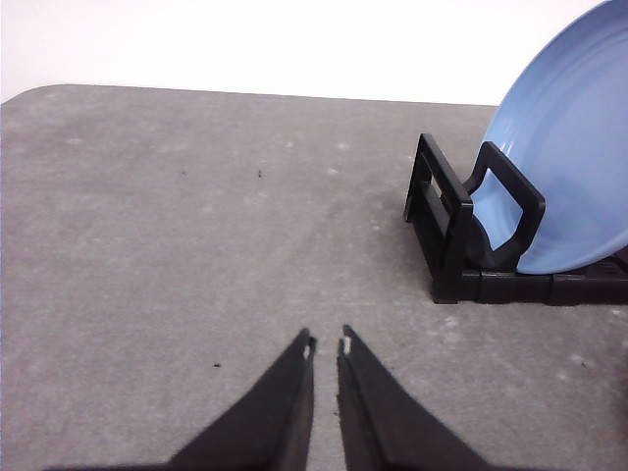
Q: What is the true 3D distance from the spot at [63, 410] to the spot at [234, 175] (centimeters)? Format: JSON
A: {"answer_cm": 28.0}
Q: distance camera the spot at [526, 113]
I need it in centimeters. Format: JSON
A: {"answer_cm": 38.7}
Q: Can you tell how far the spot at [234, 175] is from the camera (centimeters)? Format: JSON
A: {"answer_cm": 45.7}
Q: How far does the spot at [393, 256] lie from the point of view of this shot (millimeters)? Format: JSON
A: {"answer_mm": 355}
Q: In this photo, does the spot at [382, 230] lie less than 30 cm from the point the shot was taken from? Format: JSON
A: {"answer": false}
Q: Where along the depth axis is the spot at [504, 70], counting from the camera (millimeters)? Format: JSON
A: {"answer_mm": 695}
